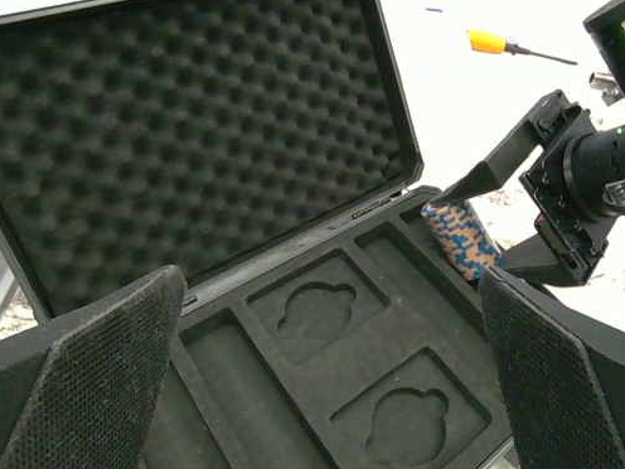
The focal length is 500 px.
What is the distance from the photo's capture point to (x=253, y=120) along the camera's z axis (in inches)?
15.77

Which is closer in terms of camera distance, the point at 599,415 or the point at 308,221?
the point at 599,415

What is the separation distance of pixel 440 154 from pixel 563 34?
34.3 cm

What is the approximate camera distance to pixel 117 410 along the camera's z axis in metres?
0.115

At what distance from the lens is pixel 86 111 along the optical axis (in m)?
0.342

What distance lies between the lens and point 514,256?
378mm

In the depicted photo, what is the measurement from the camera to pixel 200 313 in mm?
367

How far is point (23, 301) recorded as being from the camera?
42.4cm

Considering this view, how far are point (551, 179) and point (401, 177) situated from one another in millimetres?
170

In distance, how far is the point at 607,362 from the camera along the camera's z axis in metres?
0.076

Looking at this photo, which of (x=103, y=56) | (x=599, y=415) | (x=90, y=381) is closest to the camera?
(x=599, y=415)

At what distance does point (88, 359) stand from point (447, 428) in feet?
0.948

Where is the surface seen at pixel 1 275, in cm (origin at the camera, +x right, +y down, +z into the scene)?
(-26.4, 3.4, 44.3)

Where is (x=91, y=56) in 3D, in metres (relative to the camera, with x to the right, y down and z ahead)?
(-0.147, -0.119, 0.336)

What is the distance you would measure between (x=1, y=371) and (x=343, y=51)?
398mm

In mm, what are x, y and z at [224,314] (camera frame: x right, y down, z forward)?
(-64, 58, 372)

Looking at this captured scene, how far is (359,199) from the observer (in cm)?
44.3

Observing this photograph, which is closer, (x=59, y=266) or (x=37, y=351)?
(x=37, y=351)

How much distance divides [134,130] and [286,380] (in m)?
0.205

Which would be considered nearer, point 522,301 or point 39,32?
point 522,301

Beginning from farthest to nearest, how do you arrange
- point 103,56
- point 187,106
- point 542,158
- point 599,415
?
point 187,106 > point 103,56 > point 542,158 > point 599,415

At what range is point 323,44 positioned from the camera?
415 mm
